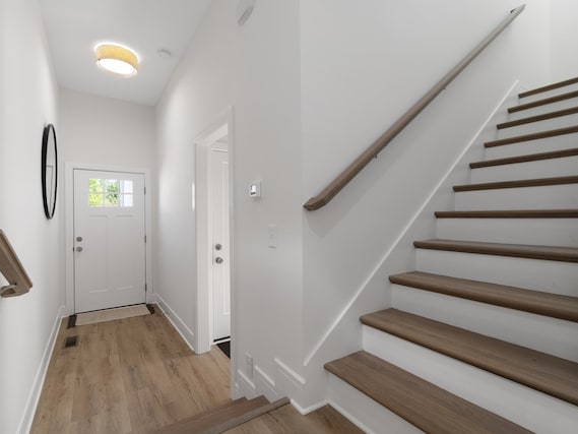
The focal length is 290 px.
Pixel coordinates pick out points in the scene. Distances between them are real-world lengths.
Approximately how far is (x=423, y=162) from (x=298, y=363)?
4.74 feet

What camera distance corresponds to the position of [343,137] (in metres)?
1.51

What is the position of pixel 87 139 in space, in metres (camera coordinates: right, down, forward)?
(-2.80, -1.07, 3.87)

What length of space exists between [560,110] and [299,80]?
7.35 feet

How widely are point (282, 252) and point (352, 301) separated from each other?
0.46m

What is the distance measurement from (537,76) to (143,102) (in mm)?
4866

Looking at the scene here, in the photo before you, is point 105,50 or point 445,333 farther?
point 105,50

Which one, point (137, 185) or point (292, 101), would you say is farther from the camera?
point (137, 185)

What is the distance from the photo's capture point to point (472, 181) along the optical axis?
2.25 m

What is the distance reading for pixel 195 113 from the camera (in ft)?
8.83

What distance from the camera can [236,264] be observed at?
6.39 feet

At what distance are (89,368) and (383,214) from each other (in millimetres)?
2833

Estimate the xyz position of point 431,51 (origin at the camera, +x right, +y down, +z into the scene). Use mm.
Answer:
(925, -1083, 1927)

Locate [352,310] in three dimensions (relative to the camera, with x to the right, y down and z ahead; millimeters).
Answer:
(335, 494, 1541)

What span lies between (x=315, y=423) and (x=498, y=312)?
3.09ft

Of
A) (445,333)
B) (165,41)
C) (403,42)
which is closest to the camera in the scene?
(445,333)

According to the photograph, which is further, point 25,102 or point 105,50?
point 105,50

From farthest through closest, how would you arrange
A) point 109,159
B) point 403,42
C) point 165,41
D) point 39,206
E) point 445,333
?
point 109,159 → point 165,41 → point 39,206 → point 403,42 → point 445,333

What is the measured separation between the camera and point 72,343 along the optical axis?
2982 millimetres

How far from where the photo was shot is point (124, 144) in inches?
163

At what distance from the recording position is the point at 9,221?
4.94 ft

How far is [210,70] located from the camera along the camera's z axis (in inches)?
92.0

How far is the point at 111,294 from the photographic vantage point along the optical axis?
13.3ft
